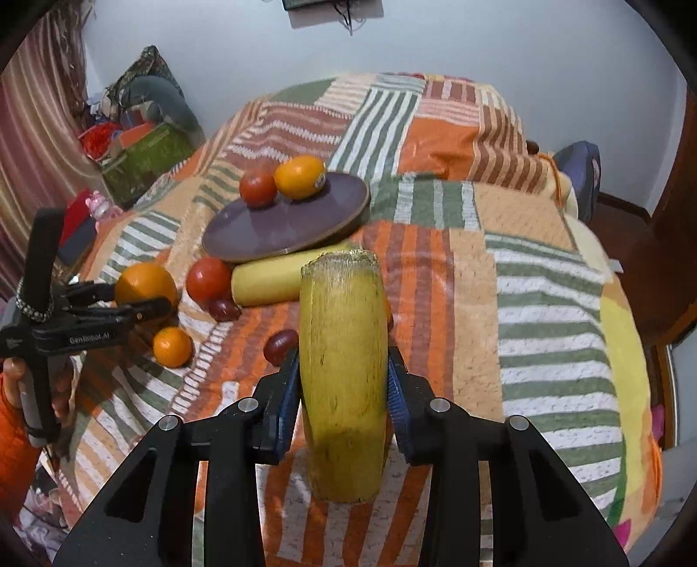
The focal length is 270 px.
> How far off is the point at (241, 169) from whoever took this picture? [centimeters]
37.2
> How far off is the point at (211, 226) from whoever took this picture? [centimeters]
29.3
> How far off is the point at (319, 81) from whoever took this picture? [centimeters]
47.2
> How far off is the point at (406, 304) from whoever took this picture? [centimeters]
19.3
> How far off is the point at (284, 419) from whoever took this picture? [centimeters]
7.5
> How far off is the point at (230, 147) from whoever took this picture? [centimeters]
39.1
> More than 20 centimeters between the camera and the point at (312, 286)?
nope
